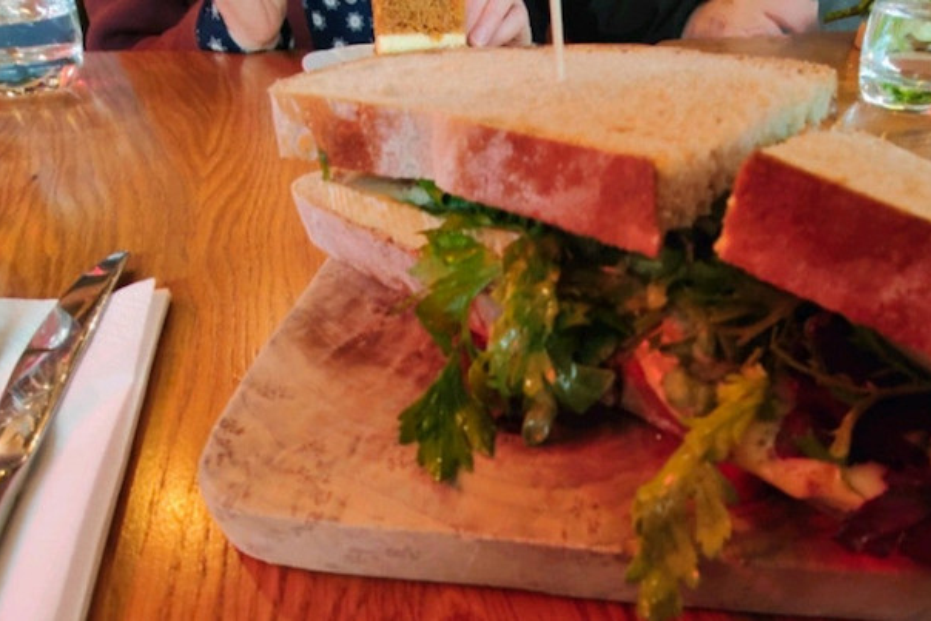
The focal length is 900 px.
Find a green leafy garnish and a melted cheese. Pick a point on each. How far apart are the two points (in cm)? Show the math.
Green leafy garnish: at (447, 325), depth ≈ 19.2 cm
Melted cheese: at (808, 473), depth ≈ 15.8 cm
Gap across the image ≈ 7.1 cm
Depth gap = 19.2 − 15.8 = 3.4 cm
Distance = √(gap across the image² + depth gap²) = √(7.1² + 3.4²) = 7.9 cm
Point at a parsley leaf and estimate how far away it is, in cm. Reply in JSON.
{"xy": [447, 426], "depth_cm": 17.4}
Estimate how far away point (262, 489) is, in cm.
16.5
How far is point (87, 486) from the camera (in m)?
0.165
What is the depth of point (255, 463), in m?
0.171
